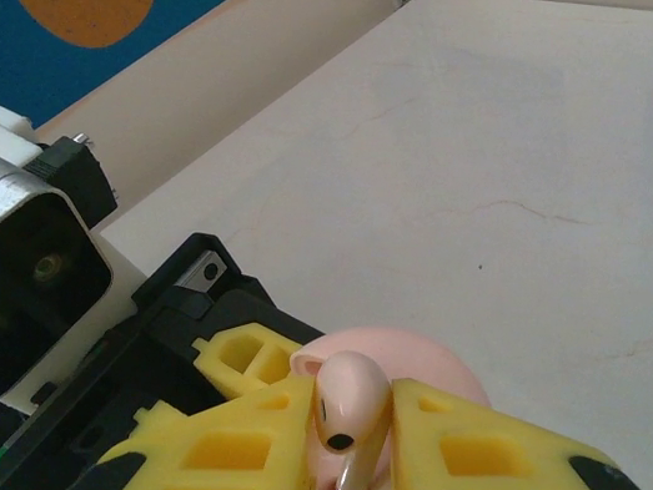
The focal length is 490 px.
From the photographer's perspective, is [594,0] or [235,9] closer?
[594,0]

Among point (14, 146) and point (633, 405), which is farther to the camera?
point (633, 405)

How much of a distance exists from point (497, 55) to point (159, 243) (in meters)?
0.45

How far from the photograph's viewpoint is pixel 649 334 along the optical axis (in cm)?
29.0

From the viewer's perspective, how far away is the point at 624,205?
1.161 feet

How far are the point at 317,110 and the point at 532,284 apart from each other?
378 mm

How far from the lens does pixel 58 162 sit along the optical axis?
0.394 ft

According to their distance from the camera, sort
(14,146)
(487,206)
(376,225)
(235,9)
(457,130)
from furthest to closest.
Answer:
(235,9) > (457,130) > (376,225) > (487,206) > (14,146)

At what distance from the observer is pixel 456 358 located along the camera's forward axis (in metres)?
0.10

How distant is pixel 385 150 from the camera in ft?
1.68

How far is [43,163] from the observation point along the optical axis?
0.394ft

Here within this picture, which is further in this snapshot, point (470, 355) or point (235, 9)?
point (235, 9)

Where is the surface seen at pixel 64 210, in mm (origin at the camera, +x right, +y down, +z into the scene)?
(-58, -8, 111)

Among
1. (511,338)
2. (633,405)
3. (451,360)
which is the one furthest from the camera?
(511,338)

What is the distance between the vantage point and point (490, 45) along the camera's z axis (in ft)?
1.86

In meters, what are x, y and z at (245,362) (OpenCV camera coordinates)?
(-0.023, 0.034, 0.143)

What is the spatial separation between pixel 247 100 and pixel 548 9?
431 mm

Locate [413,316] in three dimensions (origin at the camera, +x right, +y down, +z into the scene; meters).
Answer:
(0.066, 0.053, 0.368)

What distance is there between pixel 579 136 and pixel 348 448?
420 mm

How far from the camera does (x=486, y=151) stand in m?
0.45

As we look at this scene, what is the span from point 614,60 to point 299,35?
0.45 meters

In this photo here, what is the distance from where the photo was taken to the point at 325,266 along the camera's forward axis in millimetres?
438

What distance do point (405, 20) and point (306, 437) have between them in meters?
0.73
